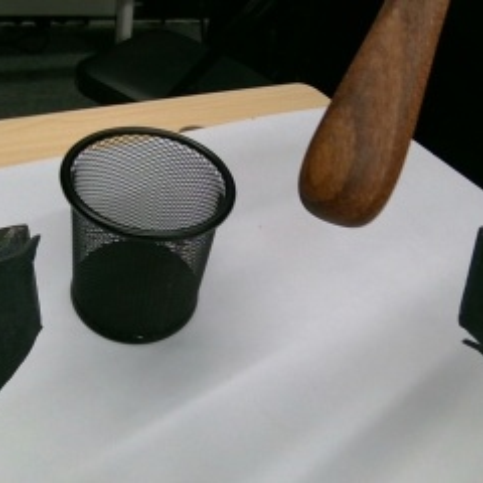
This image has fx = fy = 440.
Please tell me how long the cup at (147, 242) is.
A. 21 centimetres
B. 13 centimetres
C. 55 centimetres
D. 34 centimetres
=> B
